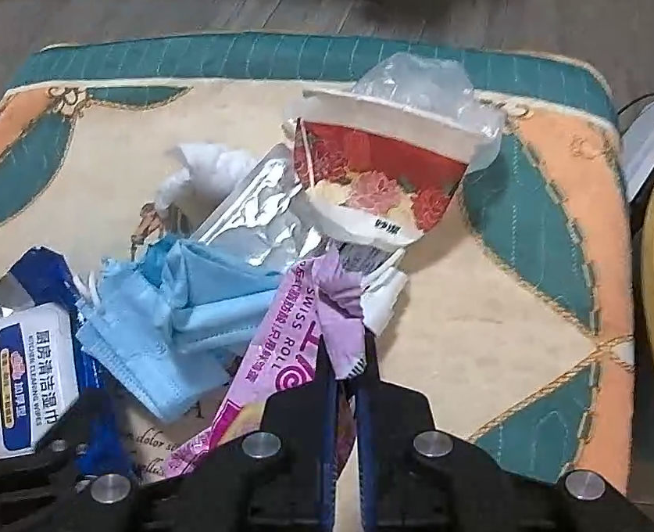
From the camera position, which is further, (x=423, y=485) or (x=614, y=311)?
(x=614, y=311)

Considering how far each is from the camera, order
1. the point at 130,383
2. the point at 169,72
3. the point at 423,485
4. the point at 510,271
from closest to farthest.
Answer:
the point at 423,485 < the point at 130,383 < the point at 510,271 < the point at 169,72

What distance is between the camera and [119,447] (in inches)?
9.01

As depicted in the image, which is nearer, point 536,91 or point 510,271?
point 510,271

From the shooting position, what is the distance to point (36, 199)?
12.46 inches

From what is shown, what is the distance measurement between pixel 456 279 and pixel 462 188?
59 millimetres

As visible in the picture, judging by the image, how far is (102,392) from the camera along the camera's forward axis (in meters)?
0.215

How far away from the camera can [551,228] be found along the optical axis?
26.4cm

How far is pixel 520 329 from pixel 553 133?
13.7cm

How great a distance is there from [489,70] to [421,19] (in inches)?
16.87

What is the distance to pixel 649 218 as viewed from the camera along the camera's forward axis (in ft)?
0.763

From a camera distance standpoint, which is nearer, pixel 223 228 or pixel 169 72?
pixel 223 228

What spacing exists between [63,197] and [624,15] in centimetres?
87.7

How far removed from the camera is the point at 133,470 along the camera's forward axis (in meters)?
0.237

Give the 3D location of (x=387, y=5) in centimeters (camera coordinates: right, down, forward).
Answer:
(9.2, -40.7, 67.0)

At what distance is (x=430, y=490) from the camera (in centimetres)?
7.4

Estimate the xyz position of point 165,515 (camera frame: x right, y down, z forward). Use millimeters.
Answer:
(-28, 43, 71)

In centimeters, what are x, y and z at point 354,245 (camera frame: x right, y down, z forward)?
(1.5, -1.1, 26.1)

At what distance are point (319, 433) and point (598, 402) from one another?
203 mm

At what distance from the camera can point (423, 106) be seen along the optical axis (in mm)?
254

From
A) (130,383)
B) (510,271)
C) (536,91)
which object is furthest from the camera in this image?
(536,91)

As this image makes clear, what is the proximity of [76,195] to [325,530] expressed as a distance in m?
0.319

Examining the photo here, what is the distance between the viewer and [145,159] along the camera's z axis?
318mm
